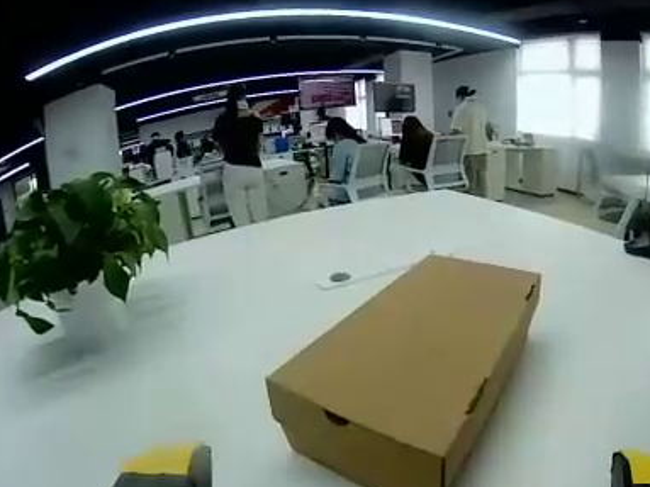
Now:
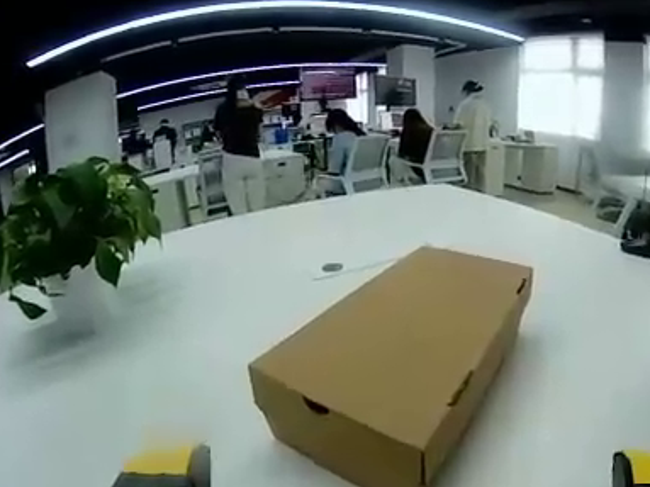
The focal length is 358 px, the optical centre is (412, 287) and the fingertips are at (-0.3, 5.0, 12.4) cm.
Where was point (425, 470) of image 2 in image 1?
[445, 477]
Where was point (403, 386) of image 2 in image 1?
[420, 395]
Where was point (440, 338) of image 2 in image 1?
[454, 347]
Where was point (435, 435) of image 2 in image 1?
[454, 442]
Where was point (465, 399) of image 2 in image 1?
[481, 407]
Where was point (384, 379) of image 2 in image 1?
[401, 389]
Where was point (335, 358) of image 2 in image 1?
[351, 369]
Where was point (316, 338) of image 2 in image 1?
[332, 350]
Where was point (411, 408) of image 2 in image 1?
[430, 417]
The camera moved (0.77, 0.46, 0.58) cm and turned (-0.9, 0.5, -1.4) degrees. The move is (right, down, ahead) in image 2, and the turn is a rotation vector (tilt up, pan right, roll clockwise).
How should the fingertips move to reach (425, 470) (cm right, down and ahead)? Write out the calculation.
Same point in image 1: (445, 477)
Lens distortion: too large to triangulate
Depth ≈ 19.8 cm
Right of the camera ≈ 0.7 cm
Down from the camera ≈ 11.2 cm
From the fingertips = (right, down, depth) - fingertips = (0.7, 11.2, 19.8) - (-0.3, 5.0, 12.4) = (1.0, 6.2, 7.4) cm
Is that point where the fingertips would close? no
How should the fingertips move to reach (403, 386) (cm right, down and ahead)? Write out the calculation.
Same point in image 1: (420, 395)
Lens distortion: too large to triangulate
Depth ≈ 24.0 cm
Right of the camera ≈ -0.7 cm
Down from the camera ≈ 6.8 cm
From the fingertips = (right, down, depth) - fingertips = (-0.7, 6.8, 24.0) - (-0.3, 5.0, 12.4) = (-0.4, 1.8, 11.6) cm
Is that point where the fingertips would close? no
